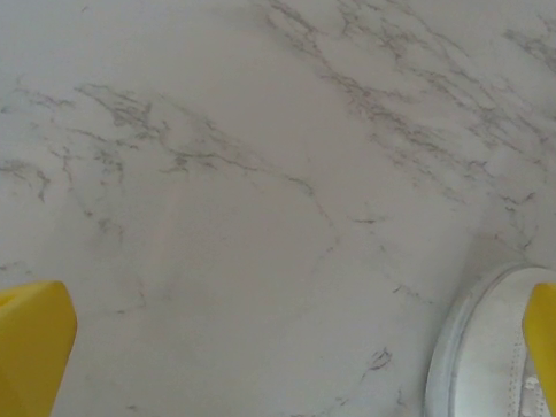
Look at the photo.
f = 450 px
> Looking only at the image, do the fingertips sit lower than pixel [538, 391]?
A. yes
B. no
B
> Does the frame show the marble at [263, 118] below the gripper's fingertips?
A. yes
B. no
B
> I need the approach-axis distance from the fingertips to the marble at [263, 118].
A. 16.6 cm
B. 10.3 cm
A
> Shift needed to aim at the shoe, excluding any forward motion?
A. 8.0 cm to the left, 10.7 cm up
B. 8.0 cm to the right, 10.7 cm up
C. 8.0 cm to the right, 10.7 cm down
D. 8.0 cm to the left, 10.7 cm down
C
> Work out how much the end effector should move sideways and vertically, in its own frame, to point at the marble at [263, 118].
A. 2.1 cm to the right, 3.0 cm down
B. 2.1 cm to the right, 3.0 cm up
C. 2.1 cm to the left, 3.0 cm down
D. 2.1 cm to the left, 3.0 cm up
C
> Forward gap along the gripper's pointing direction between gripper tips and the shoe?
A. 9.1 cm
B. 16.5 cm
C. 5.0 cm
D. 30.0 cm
C
